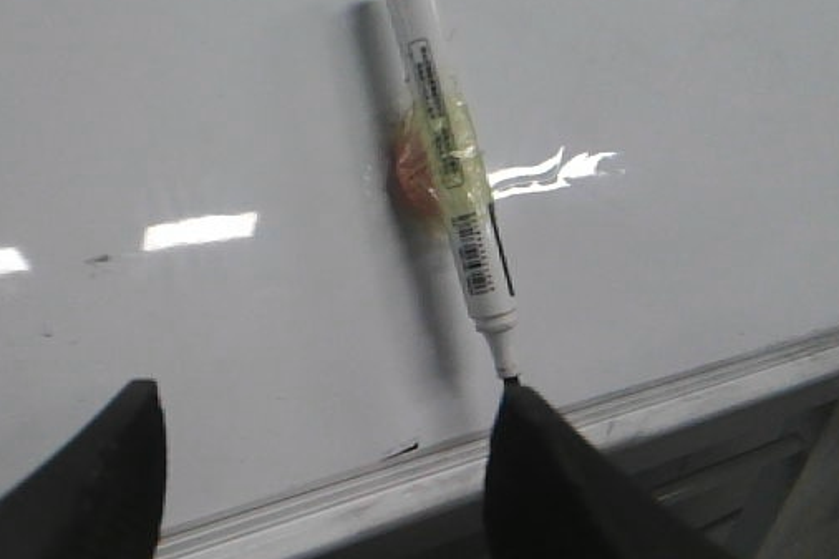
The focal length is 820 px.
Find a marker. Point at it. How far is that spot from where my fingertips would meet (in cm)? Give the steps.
Where the fingertips would meet: at (331, 440), depth ~ 11.6 cm
Marker: at (450, 140), depth ~ 23.7 cm
Ahead = object depth - fingertip depth = 23.7 - 11.6 = 12.1 cm
Right of the fingertips ~ 3.4 cm
Down from the fingertips ~ -5.3 cm
Straight-line distance = sqrt(ahead**2 + right**2 + down**2) = sqrt(12.1**2 + 3.4**2 + (-5.3)**2) = 13.6 cm
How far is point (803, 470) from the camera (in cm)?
47.6
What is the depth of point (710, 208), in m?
0.319
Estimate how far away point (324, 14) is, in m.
0.251
